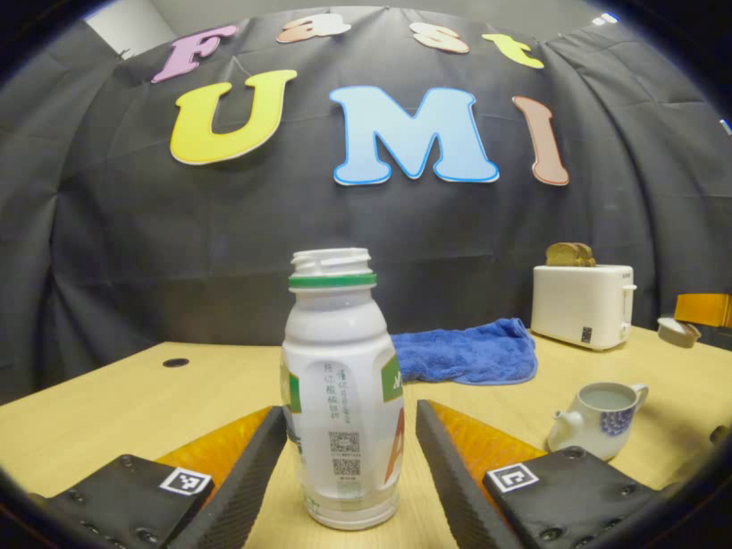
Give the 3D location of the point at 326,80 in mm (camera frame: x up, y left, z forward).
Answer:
(574, 88, 574)

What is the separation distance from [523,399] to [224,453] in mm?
320

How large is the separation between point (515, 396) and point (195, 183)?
75.0 centimetres

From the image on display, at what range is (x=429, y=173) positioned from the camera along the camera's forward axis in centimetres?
57.6

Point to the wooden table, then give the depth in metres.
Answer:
[128, 401], 0.254 metres

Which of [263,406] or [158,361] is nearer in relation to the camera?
[263,406]

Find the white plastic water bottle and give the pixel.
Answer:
(340, 394)

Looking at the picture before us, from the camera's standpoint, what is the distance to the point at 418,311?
22.64 inches

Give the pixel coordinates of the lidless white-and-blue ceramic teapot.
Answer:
(594, 416)

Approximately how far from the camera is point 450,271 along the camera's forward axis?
57.7cm

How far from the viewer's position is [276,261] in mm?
558

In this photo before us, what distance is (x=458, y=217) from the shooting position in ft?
1.89

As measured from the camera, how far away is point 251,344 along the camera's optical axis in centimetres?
56.0

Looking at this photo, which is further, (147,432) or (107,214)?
(107,214)

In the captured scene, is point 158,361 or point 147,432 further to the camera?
point 158,361

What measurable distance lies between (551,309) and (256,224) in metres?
0.64

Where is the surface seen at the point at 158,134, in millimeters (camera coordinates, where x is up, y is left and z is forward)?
(445, 552, 536)

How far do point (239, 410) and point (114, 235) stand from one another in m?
0.63

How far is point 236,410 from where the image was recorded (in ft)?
0.94

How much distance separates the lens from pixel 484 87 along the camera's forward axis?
0.58 m
